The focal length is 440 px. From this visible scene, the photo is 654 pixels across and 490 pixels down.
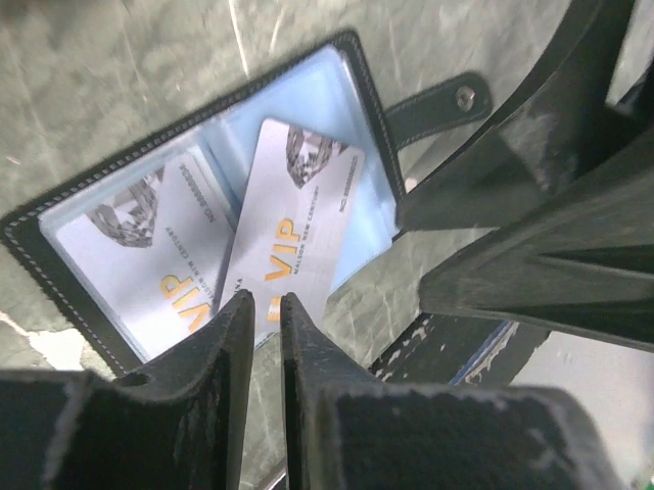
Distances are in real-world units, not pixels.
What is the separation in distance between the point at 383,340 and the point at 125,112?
0.587 ft

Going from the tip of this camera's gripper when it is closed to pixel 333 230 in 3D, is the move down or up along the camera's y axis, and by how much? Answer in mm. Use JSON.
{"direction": "up", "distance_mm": 25}

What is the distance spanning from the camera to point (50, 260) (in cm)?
13.8

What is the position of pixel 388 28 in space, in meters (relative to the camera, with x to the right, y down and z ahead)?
(0.028, -0.098, 0.203)

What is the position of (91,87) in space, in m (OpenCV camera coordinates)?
(-0.078, -0.053, 0.140)

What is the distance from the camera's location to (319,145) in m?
0.182

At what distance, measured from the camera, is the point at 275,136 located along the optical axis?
0.553 feet

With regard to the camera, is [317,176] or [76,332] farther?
[317,176]

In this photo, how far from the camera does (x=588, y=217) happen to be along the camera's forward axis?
0.419 ft

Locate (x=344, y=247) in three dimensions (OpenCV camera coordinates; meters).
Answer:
(0.008, 0.001, 0.209)

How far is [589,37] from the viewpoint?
0.163 meters

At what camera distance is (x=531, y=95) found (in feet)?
0.569

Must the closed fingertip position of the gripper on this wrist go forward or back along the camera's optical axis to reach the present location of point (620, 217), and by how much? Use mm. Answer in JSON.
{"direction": "back", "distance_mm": 20}

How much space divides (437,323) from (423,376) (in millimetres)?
36

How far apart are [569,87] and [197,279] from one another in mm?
158

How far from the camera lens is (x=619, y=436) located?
0.517m

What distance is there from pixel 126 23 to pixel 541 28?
0.231 metres

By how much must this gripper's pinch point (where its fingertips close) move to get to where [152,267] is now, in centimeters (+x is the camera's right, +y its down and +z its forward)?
(-4.4, -1.0, 1.0)

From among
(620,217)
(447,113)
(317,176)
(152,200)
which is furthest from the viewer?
(447,113)

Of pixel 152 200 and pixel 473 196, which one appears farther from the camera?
pixel 473 196

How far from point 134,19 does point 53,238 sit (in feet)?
0.256

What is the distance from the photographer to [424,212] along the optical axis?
0.642 feet

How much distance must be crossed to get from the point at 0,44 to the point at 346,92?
12.4 centimetres

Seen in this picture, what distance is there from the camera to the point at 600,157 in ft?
0.609

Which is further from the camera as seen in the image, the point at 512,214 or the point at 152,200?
the point at 512,214

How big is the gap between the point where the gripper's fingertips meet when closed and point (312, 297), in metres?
0.054

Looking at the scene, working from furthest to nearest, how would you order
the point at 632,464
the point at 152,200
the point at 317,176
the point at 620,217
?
the point at 632,464 > the point at 317,176 > the point at 152,200 > the point at 620,217
